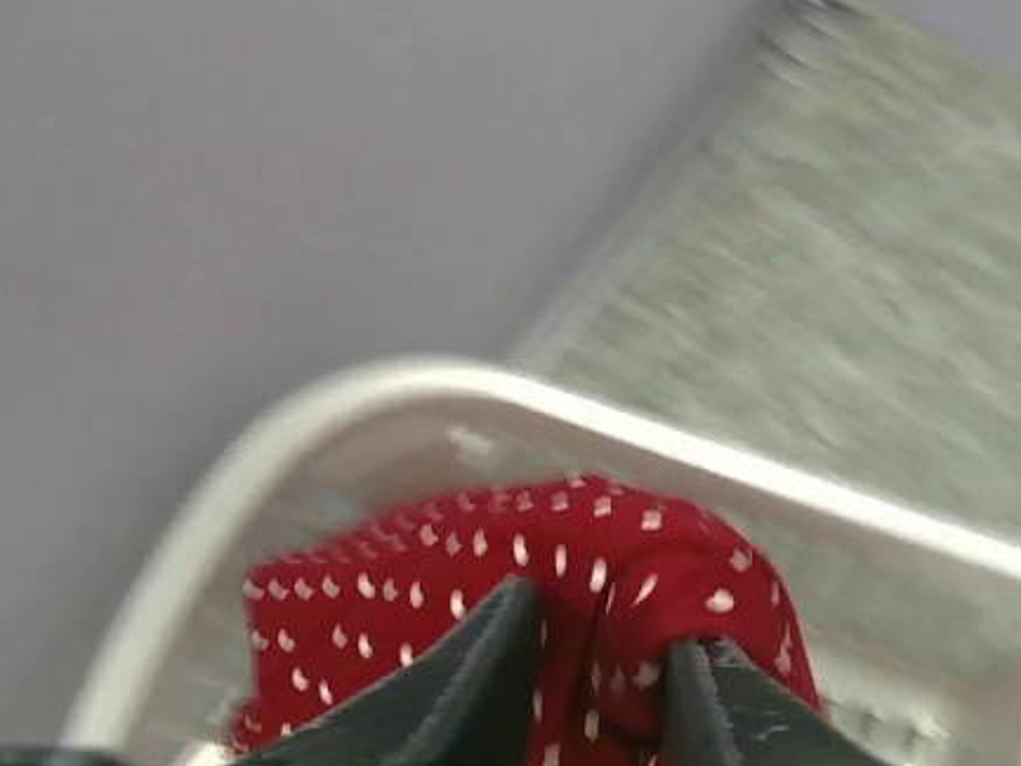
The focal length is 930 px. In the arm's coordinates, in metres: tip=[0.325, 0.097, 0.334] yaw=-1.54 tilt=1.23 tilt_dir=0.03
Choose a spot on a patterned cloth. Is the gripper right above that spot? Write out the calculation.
Patterned cloth: at (635, 571)
Going straight down, the gripper lands at: (599, 603)
Error right in the image ≈ 0.005 m
Error up in the image ≈ 0.001 m
Image right, in the arm's axes = (cos(yaw), sin(yaw)) = (cos(-1.54), sin(-1.54)) = (0.031, -1.000)
Image up, in the arm's axes = (-sin(yaw), cos(yaw)) = (1.000, 0.031)
Move = error right × image right + error up × image up = 0.005 × (0.031, -1.000) + 0.001 × (1.000, 0.031) = (0.001, -0.005) m
Target = tip + move = (0.325, 0.097) + (0.001, -0.005) = (0.326, 0.092) m
Distance to move = √(0.001² + (-0.005)²) = 0.005 m
Lined up (within 0.02 m)? 0.005 < 0.02, so yes
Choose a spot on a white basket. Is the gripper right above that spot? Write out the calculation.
White basket: at (972, 654)
Going straight down, the gripper lands at: (599, 603)
Error right in the image ≈ 0.148 m
Error up in the image ≈ 0.036 m, ignoring height (the point only appears below the landing spot because of the viewpoint)
Image right, in the arm's axes = (cos(yaw), sin(yaw)) = (cos(-1.54), sin(-1.54)) = (0.031, -1.000)
Image up, in the arm's axes = (-sin(yaw), cos(yaw)) = (1.000, 0.031)
Move = error right × image right + error up × image up = 0.148 × (0.031, -1.000) + 0.036 × (1.000, 0.031) = (0.041, -0.147) m
Target = tip + move = (0.325, 0.097) + (0.041, -0.147) = (0.366, -0.050) m
Distance to move = √(0.041² + (-0.147)²) = 0.153 m
Lined up (within 0.02 m)? 0.153 ≥ 0.02, so no
